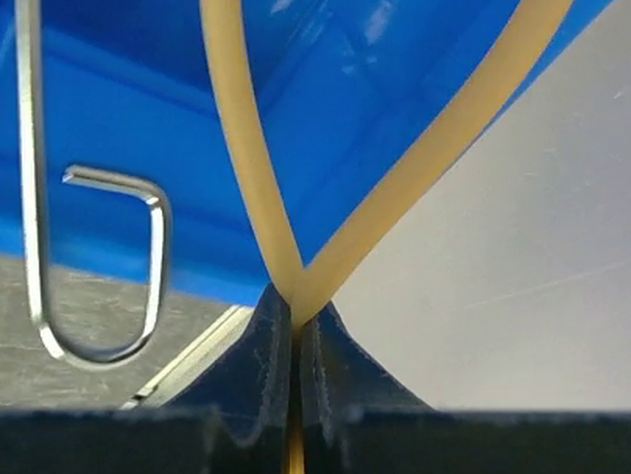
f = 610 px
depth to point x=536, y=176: 26 cm
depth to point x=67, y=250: 14 cm
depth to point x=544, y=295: 24 cm
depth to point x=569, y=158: 25 cm
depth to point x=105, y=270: 14 cm
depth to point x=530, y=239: 25 cm
